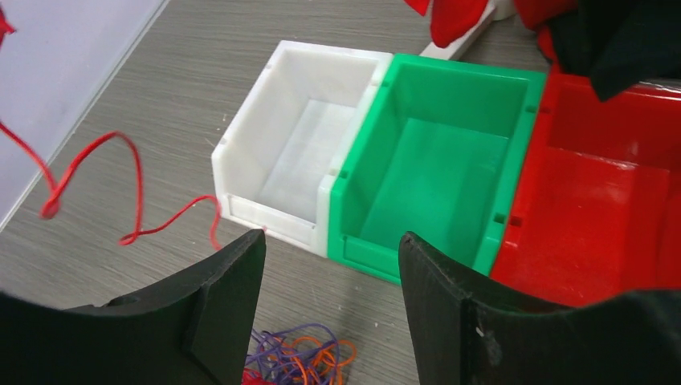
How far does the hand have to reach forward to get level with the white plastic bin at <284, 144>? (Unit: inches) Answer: 8.2 inches.
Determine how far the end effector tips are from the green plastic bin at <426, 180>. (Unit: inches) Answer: 7.9 inches.
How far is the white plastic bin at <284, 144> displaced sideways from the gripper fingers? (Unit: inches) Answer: Left 2.1 inches.
